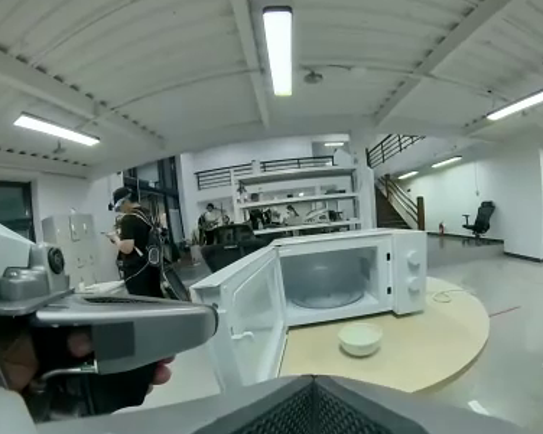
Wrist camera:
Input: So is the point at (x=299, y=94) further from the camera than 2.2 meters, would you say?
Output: Yep.
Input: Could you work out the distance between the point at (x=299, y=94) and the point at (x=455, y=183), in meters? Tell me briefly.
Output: Around 4.66 meters, point to point.
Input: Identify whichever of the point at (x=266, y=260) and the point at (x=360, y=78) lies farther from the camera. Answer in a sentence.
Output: The point at (x=360, y=78) is the more distant one.
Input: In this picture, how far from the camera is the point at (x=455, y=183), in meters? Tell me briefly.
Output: 4.59 meters, roughly.
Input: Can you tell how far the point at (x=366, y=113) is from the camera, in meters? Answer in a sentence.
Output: It's 3.65 meters away.
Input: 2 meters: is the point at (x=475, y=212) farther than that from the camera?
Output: Yep.
